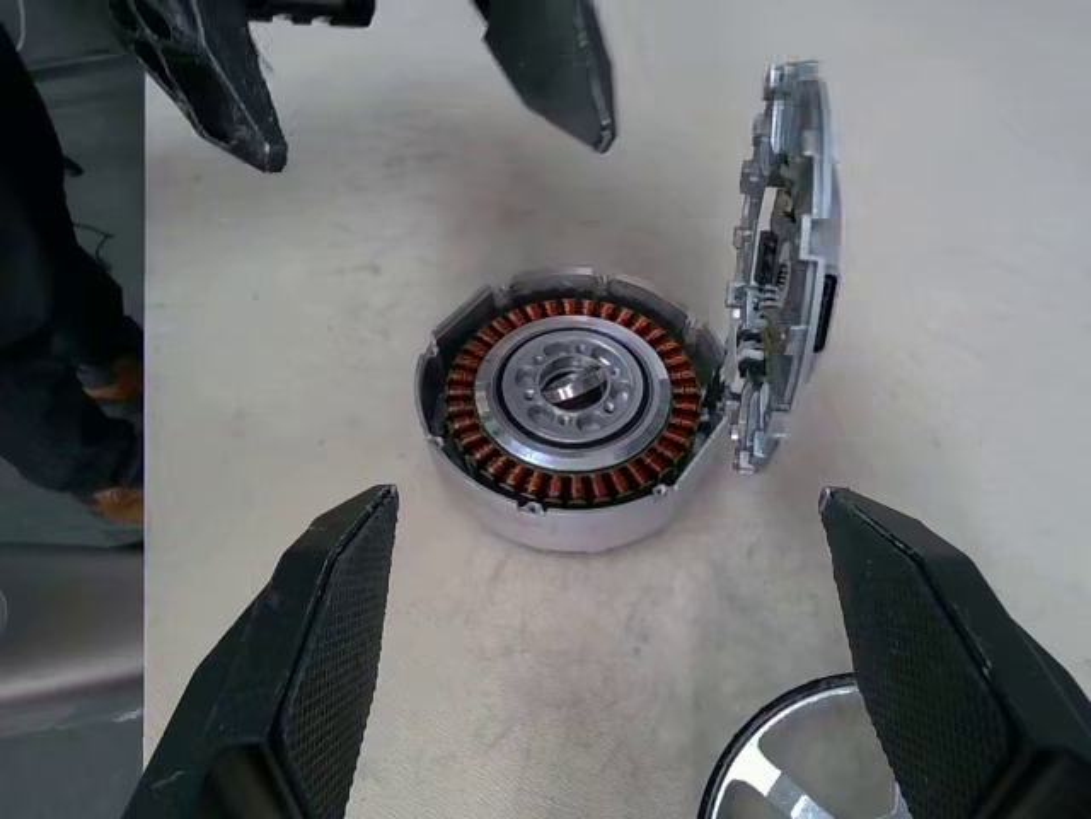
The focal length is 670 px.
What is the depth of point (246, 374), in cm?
24.0
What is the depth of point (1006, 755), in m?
0.062
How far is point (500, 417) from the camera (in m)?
0.187
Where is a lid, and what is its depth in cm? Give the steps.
Position in the image: (781, 294)
Edges: (765, 461), (806, 61)
Size in the image = sqrt((806 - 765)^2 + (461 - 61)^2) = 402 px
Actual size ≈ 8.6 cm
Depth = focal length * actual size / size in the image = 670 * 8.6 / 402 = 14.3 cm
